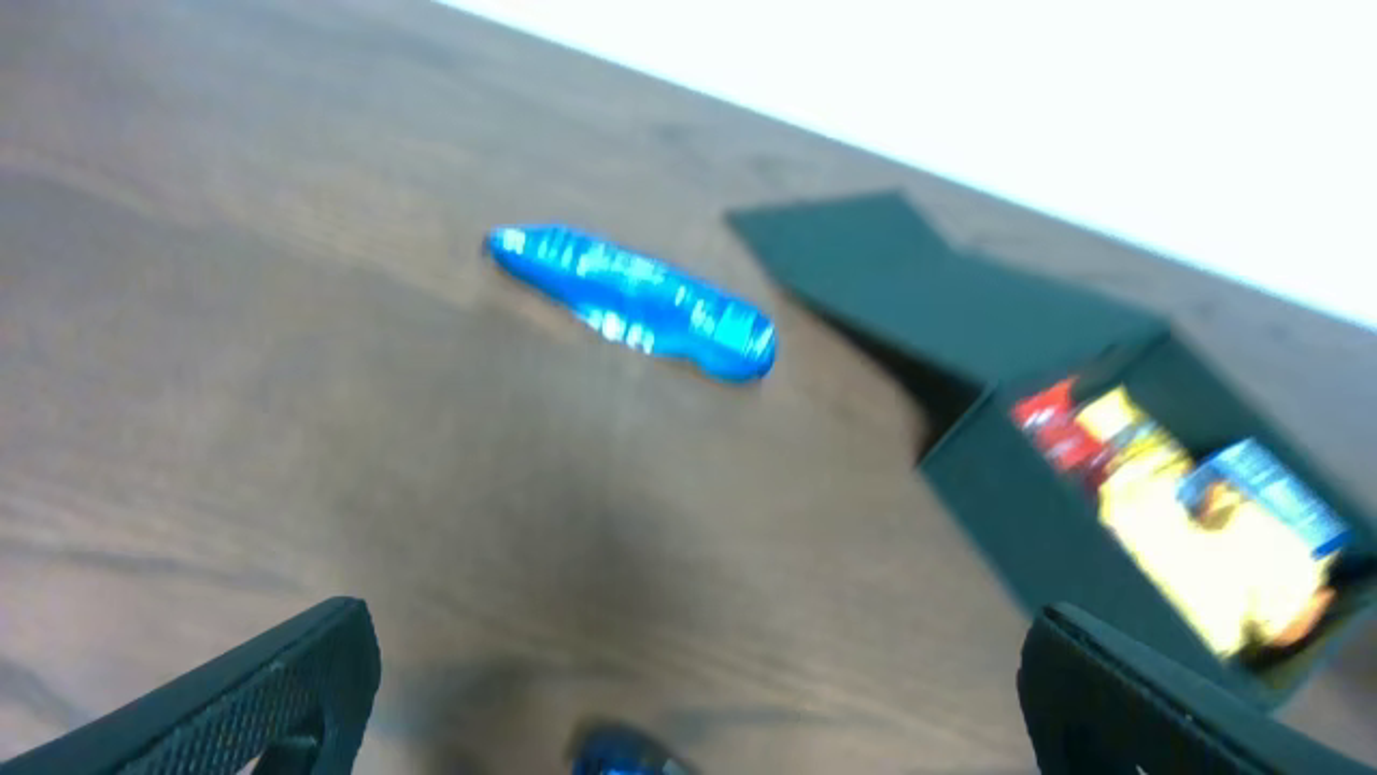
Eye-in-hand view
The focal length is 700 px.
### how wide would u say the blue packet @ 657,311 is
a. 3.1 cm b. 5.3 cm
b. 5.3 cm

### What is the longest measurement of the blue packet @ 657,311?
a. 11.7 cm b. 18.0 cm
b. 18.0 cm

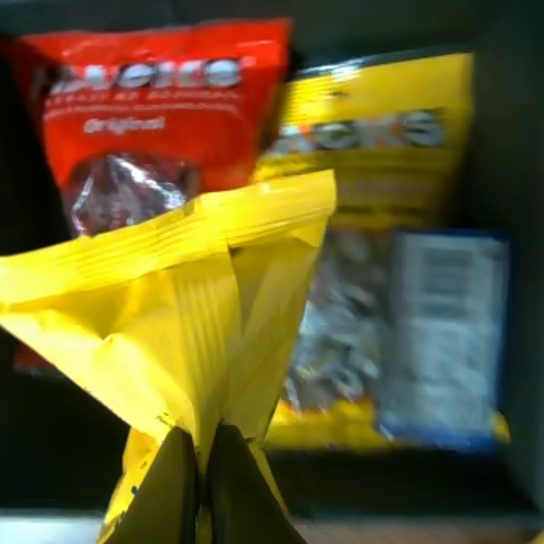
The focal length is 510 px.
### how wide would u say the white barcode packet is
a. 0.9 cm b. 7.3 cm c. 3.6 cm d. 1.8 cm
c. 3.6 cm

### What is the longest measurement of the white barcode packet?
a. 7.5 cm b. 3.5 cm c. 16.0 cm
a. 7.5 cm

